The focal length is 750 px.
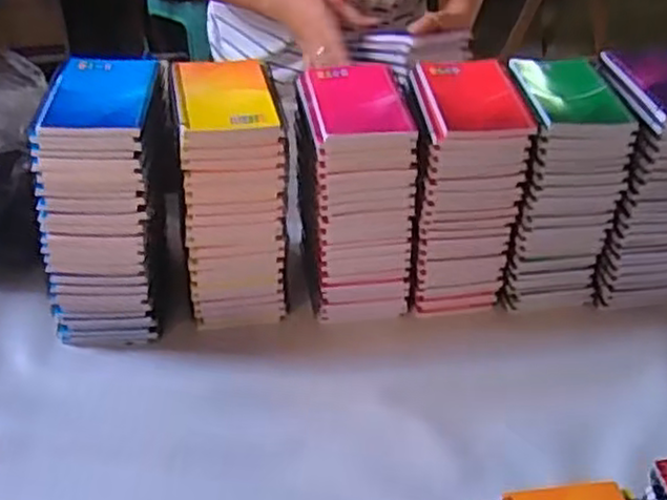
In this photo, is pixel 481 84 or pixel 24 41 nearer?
pixel 481 84

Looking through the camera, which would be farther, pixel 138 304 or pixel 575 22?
pixel 575 22

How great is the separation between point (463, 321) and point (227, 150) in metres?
0.291

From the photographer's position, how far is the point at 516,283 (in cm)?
73.8

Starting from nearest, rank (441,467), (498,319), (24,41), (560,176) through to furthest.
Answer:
(441,467), (560,176), (498,319), (24,41)

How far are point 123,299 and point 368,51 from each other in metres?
0.419

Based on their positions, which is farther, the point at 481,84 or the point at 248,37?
the point at 248,37

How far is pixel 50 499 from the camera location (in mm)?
574

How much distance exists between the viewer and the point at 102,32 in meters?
2.090

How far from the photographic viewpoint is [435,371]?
689mm

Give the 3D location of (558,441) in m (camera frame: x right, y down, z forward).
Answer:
(0.190, 0.162, 0.627)

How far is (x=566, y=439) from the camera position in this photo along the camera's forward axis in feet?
2.061

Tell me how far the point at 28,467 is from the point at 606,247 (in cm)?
55.1

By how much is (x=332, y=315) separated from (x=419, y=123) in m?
0.209

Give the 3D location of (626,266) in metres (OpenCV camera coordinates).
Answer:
(0.286, 0.016, 0.725)

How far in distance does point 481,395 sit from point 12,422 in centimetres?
40.5

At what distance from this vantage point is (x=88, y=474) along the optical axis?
0.591 m

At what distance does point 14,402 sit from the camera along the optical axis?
64.7 cm

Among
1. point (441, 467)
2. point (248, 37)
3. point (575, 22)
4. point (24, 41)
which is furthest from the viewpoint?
point (575, 22)

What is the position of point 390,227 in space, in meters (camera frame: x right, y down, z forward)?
(0.052, -0.021, 0.687)

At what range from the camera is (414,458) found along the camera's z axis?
61.5 centimetres

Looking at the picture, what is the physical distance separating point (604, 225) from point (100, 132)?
0.461 m

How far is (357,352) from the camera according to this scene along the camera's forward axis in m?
0.709
